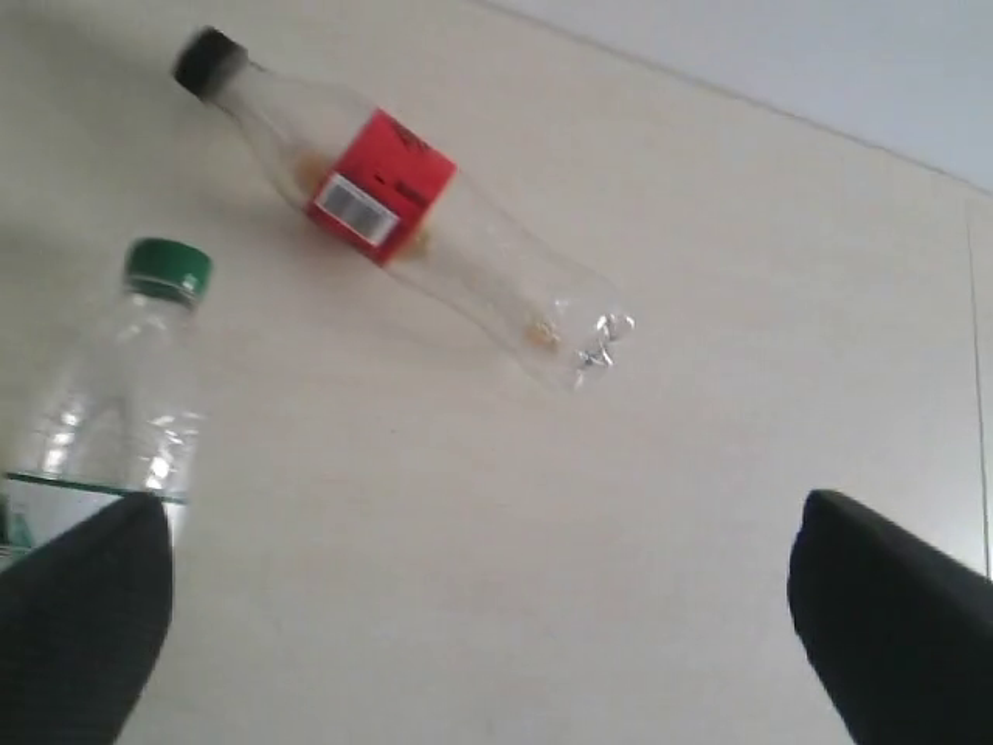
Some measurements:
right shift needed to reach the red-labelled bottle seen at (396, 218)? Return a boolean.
False
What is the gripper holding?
Nothing.
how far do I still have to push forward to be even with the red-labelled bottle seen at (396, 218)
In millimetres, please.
242 mm.
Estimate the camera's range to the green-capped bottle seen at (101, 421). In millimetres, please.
326 mm.
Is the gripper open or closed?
Open.
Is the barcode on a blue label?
No, the label is red.
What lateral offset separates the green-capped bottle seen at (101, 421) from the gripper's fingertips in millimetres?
163 mm left.
